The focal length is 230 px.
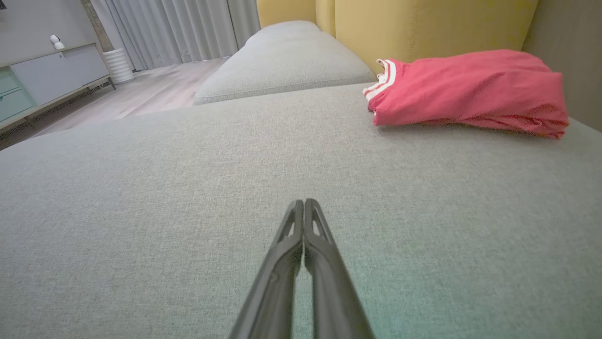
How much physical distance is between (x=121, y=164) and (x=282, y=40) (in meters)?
1.153

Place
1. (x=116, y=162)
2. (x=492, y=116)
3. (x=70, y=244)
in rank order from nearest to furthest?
(x=70, y=244) → (x=492, y=116) → (x=116, y=162)

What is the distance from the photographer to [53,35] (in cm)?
221.4

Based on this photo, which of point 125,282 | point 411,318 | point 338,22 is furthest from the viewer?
point 338,22

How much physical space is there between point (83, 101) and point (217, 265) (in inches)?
129.58

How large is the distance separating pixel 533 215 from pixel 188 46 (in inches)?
164.81

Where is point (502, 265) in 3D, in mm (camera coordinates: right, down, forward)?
(135, 52, 152)

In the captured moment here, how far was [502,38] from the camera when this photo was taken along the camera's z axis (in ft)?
1.689

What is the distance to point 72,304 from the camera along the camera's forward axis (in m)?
0.164

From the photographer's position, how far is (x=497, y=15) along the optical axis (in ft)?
1.596

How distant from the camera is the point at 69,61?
2.046m

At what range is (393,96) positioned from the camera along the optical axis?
25.7 centimetres

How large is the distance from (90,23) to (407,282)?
411.3 centimetres

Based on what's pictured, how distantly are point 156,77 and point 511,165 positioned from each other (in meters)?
3.580

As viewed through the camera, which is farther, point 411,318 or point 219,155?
point 219,155

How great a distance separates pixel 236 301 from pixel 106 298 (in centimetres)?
9.9

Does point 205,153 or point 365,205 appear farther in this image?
point 205,153

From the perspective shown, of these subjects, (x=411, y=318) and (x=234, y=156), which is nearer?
(x=411, y=318)

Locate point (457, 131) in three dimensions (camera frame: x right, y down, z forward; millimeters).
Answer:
(176, -64, 257)

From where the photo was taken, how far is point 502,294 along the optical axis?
141 millimetres

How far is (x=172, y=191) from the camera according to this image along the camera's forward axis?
0.229 m

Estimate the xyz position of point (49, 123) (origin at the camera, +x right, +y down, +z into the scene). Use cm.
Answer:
(-218.0, -56.3, 190.5)

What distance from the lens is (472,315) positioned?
0.445ft
